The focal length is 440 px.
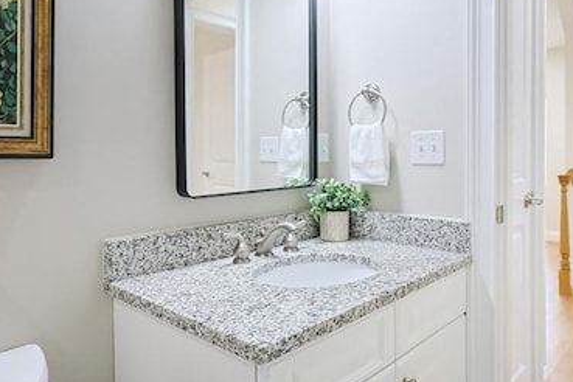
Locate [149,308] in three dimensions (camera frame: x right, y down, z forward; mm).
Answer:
(-319, 269, 1031)

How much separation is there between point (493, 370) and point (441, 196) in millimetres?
591

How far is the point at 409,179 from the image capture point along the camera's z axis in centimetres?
168

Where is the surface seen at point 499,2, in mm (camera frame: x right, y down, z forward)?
(690, -619, 1454)

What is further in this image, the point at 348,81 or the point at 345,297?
the point at 348,81

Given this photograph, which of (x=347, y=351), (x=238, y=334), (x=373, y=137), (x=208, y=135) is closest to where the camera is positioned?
(x=238, y=334)

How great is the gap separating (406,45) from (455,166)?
48 cm

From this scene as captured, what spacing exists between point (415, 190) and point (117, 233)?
1055 millimetres

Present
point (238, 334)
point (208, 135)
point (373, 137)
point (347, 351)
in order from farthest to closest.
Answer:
point (373, 137) → point (208, 135) → point (347, 351) → point (238, 334)

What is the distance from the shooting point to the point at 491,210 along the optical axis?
150 centimetres

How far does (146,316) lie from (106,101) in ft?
1.83

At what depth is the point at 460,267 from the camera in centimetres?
149

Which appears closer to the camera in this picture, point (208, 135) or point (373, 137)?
point (208, 135)

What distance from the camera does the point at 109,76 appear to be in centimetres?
114

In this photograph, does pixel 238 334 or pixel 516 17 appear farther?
pixel 516 17

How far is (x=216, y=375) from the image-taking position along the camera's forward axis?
2.96 feet

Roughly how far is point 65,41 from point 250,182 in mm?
738

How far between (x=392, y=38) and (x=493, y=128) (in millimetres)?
501

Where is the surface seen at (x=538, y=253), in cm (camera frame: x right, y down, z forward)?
(116, 28, 217)

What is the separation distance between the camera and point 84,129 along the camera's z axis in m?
1.10

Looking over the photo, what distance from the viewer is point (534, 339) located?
7.13ft

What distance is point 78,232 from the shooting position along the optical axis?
1.10 meters

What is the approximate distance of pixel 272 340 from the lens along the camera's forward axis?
821 millimetres
